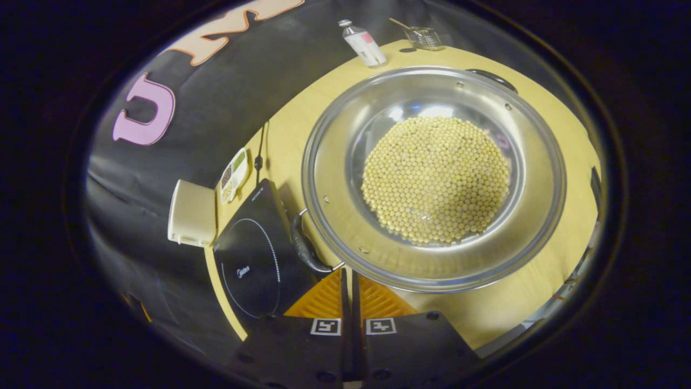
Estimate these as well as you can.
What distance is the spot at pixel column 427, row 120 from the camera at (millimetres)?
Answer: 191
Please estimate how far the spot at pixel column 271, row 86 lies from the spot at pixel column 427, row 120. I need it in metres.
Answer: 0.434
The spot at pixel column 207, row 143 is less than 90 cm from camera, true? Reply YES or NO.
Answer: YES.
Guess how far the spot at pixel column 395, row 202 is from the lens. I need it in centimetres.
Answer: 19.3
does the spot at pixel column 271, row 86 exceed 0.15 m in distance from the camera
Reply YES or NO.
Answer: YES.
